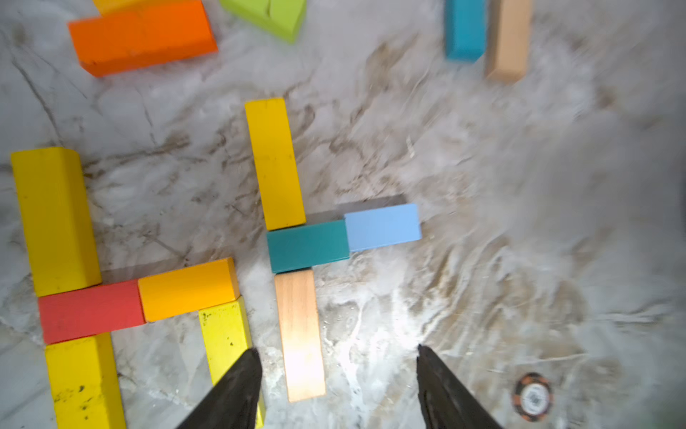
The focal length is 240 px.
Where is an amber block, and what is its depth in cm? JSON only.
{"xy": [189, 289], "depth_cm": 16.9}
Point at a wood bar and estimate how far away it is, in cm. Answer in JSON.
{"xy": [301, 334], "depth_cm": 18.0}
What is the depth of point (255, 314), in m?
0.189
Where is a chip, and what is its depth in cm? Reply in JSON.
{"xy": [532, 397], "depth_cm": 22.1}
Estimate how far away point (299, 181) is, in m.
0.196
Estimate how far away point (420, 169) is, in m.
0.211
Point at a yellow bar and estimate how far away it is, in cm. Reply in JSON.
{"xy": [274, 163], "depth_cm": 17.9}
